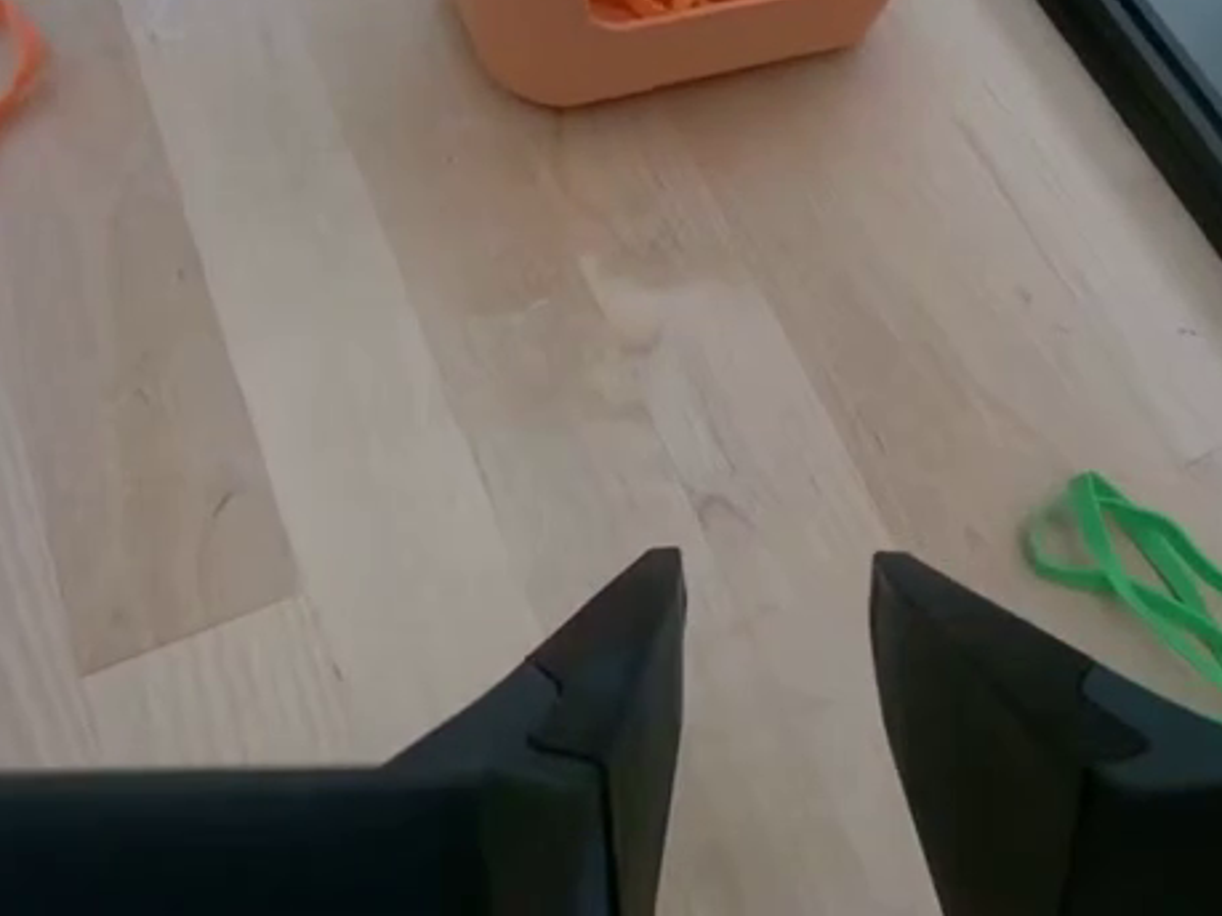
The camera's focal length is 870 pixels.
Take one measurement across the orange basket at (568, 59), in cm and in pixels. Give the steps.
True size ≈ 12.5 cm
Edge pixels: (469, 31), (863, 31)
Apparent size = 863 − 469 = 394 px
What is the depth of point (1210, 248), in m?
0.289
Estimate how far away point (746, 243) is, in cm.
25.6
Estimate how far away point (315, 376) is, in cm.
21.8
